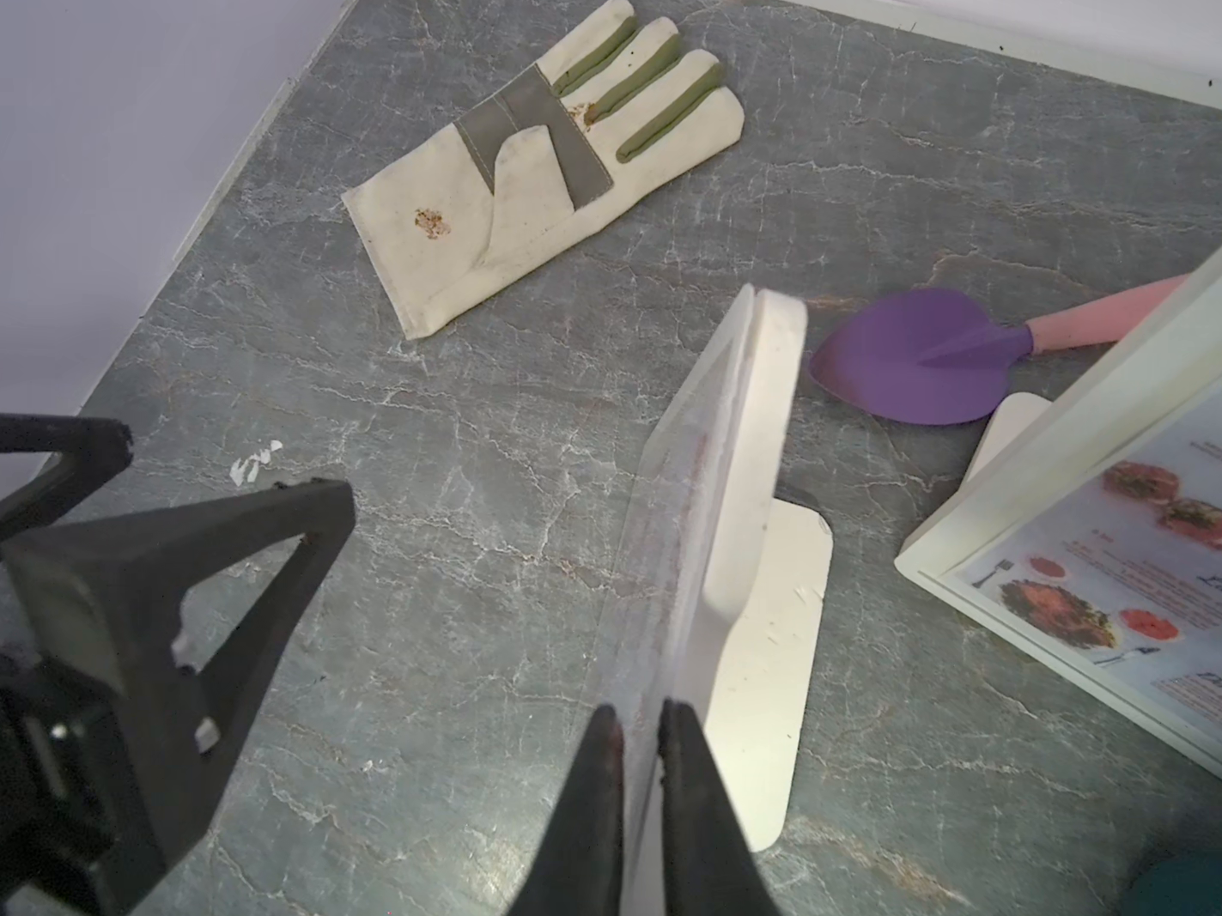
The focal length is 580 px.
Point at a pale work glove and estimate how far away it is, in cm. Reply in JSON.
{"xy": [617, 112], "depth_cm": 37.9}
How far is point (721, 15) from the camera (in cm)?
39.7
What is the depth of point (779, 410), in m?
0.096
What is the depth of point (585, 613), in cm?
30.6
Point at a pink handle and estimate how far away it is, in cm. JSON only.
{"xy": [1098, 323], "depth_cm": 28.4}
